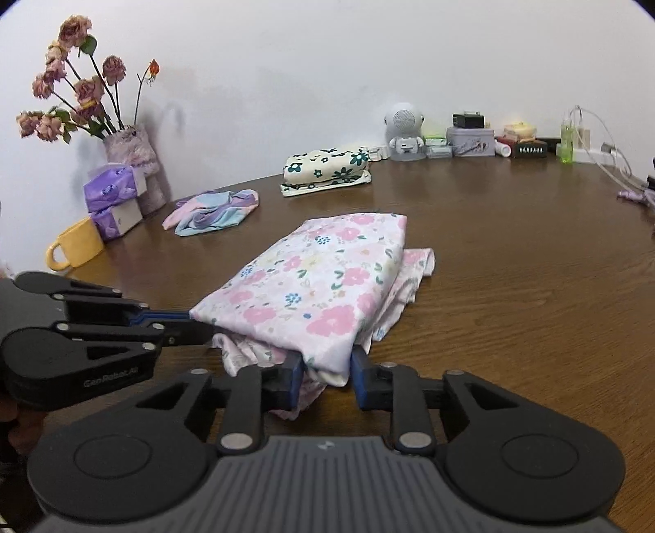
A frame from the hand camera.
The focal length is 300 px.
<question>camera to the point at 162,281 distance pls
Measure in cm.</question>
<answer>roughly 34.0 centimeters</answer>
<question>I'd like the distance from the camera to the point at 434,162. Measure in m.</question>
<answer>roughly 0.583 meters</answer>
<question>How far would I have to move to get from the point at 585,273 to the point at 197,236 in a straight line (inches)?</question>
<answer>roughly 20.0 inches</answer>
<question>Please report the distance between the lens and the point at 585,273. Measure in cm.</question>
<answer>roughly 20.5 centimeters</answer>
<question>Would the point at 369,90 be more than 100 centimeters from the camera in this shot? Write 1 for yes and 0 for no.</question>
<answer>0</answer>
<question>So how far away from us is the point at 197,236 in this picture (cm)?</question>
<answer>roughly 45.0 centimeters</answer>
